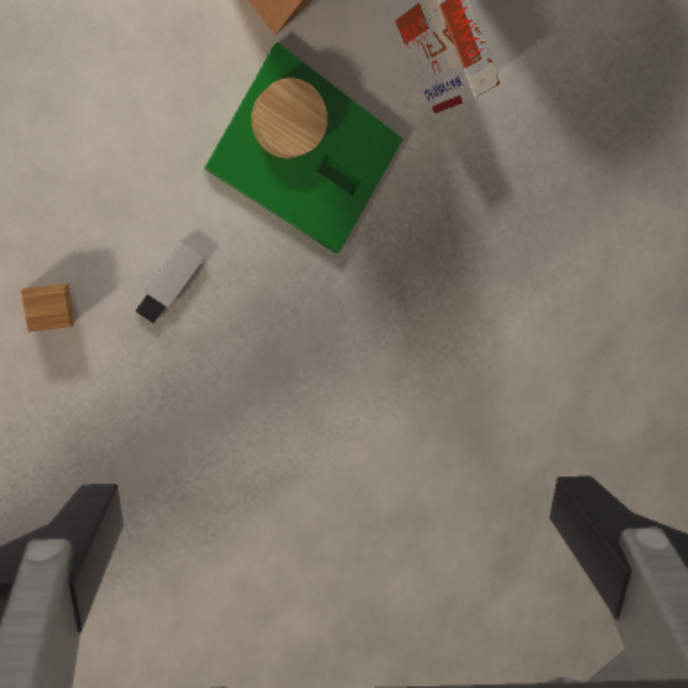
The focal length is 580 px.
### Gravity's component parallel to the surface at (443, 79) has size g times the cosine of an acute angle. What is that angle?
0 deg

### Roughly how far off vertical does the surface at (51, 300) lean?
89 deg

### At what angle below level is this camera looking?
66 deg

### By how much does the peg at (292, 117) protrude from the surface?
1.4 cm

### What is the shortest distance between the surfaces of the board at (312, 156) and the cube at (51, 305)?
9.6 cm

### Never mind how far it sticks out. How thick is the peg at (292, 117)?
3.9 cm

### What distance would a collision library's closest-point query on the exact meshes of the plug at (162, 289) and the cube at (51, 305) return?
3.2 cm

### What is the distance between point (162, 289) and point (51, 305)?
5.7 cm

